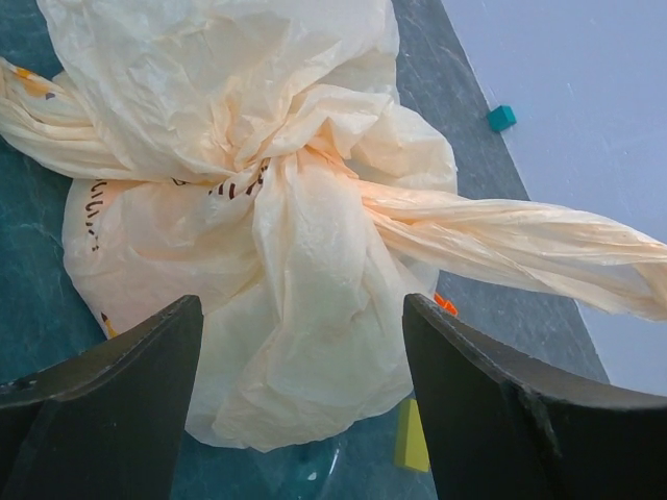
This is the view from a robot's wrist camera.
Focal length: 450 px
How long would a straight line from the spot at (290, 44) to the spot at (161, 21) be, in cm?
4.5 centimeters

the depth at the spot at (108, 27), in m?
0.151 meters

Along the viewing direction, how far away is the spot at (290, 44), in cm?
14.1 centimeters

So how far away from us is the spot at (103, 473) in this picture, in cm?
7.4 centimeters

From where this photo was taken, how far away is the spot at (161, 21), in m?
0.145 meters

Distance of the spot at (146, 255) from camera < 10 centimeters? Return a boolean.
false

